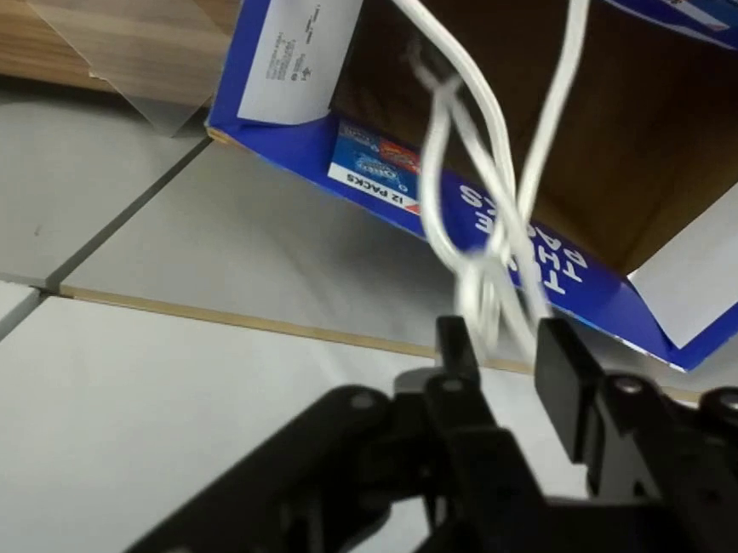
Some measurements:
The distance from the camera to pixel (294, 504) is 94 mm.
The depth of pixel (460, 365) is 139 mm.
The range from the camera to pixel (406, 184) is 288 mm.
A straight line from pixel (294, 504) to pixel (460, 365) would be 57 mm long.
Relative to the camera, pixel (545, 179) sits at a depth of 478 mm.
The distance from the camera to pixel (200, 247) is 346 mm.
